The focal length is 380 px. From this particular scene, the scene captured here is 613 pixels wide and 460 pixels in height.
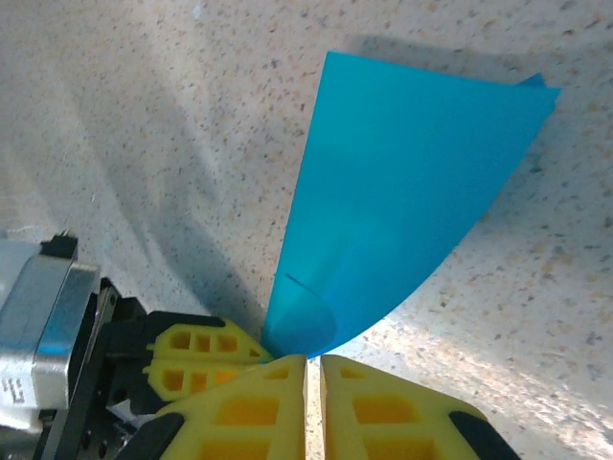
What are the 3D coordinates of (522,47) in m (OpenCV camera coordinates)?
(0.072, -0.062, 0.124)

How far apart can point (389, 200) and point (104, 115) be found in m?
0.256

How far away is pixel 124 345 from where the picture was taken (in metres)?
0.176

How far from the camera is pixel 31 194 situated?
412mm

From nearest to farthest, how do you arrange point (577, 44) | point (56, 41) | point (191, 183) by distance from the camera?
point (577, 44) → point (191, 183) → point (56, 41)

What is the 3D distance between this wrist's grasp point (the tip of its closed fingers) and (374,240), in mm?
76

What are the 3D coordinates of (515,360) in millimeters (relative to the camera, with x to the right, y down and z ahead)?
(75, 46, 135)

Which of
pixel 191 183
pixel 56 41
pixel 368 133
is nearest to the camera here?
pixel 368 133

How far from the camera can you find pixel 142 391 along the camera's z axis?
16.5cm

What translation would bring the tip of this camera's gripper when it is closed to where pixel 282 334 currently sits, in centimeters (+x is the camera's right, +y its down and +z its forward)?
(-1.5, 1.8, 10.2)

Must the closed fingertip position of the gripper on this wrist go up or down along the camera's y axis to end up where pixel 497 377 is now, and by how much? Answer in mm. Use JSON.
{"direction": "down", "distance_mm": 19}

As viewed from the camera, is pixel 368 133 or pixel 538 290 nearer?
pixel 538 290

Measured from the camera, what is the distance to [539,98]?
0.391 feet

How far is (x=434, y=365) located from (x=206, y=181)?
0.161 m

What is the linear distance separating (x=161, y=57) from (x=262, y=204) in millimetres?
130

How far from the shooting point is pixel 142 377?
17.0cm

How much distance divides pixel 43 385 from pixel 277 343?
0.105 meters

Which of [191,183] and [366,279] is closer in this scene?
[366,279]

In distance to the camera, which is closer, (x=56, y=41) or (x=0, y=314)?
(x=0, y=314)

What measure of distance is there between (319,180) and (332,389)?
115 mm

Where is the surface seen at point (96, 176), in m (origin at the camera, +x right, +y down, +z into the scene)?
(-0.179, -0.048, 0.316)

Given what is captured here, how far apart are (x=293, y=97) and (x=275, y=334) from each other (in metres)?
0.121

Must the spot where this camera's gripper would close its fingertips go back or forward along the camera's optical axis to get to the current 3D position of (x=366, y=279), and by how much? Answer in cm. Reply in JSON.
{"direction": "forward", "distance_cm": 6.7}

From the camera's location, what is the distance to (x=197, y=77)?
0.224m

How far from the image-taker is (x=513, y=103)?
122 millimetres

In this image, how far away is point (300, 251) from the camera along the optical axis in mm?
183

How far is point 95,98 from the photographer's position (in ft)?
0.994
